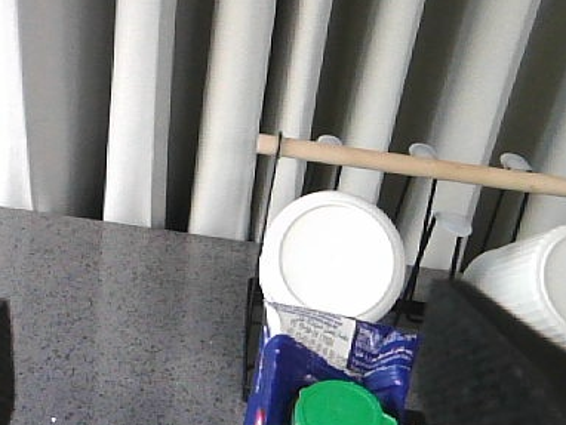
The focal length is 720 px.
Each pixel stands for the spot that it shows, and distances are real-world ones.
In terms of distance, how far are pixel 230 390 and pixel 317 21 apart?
0.284 meters

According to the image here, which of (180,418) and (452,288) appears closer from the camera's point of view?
(452,288)

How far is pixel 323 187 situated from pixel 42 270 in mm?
253

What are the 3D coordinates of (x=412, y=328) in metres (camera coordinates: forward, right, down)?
(0.621, 0.106, 0.095)

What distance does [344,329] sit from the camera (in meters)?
0.296

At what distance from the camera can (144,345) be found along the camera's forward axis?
0.555m

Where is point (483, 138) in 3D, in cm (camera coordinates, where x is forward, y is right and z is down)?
(61.7, 16.7, -6.2)

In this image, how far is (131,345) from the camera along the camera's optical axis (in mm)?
553

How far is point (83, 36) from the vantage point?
0.616 meters

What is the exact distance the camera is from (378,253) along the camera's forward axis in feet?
1.445

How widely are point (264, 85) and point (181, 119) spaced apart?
0.296 feet

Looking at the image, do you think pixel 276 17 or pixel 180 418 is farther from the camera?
pixel 276 17

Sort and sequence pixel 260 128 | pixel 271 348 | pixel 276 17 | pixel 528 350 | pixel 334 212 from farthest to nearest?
pixel 260 128, pixel 276 17, pixel 334 212, pixel 271 348, pixel 528 350

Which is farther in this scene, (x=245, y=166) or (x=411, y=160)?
(x=245, y=166)

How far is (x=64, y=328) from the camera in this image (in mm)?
556

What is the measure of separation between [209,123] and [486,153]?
0.784 ft

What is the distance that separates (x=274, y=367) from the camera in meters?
0.274

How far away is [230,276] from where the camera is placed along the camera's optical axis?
2.115ft

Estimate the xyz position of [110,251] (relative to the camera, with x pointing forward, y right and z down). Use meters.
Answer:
(0.649, -0.155, 0.035)

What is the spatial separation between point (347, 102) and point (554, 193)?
0.629 feet

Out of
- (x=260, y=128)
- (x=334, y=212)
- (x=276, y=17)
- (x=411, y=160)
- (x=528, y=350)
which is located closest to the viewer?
(x=528, y=350)

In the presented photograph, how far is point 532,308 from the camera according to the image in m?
0.445

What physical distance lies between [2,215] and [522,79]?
48.1 centimetres
